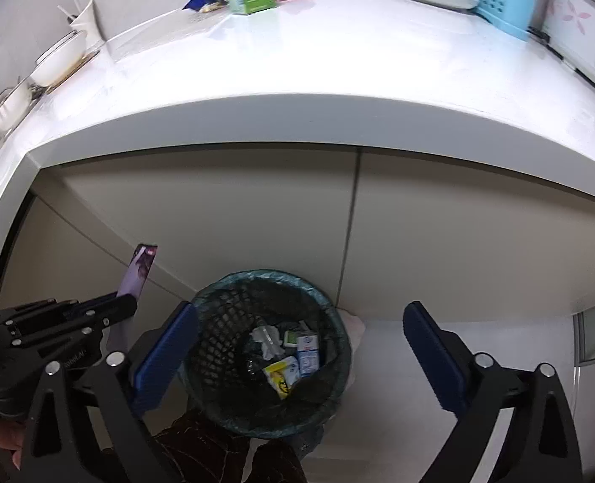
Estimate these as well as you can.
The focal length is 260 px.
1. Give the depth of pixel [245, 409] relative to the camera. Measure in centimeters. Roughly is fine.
approx. 39 centimeters
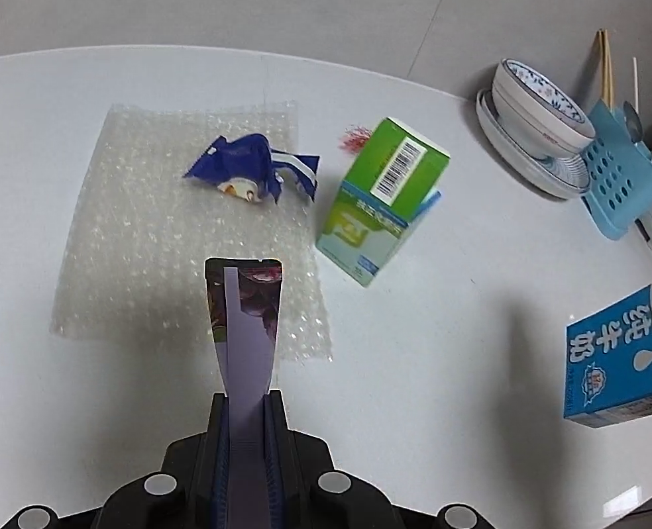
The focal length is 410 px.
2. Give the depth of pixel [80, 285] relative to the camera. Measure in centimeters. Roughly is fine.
approx. 23 centimeters
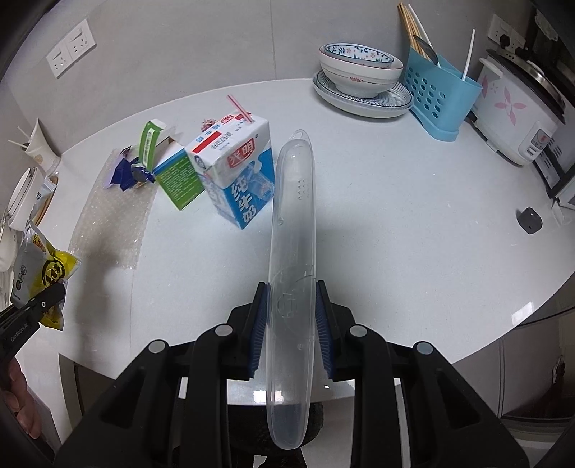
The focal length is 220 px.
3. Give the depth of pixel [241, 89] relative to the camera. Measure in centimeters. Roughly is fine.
approx. 39 centimeters
